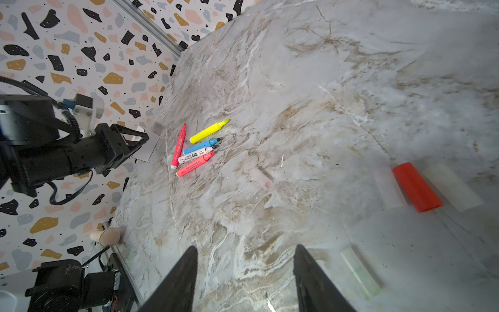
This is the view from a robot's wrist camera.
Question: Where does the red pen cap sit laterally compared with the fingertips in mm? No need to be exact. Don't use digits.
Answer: one hundred forty-three millimetres to the right

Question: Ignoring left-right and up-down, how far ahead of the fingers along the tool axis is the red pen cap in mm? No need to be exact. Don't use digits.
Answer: fifty-nine millimetres

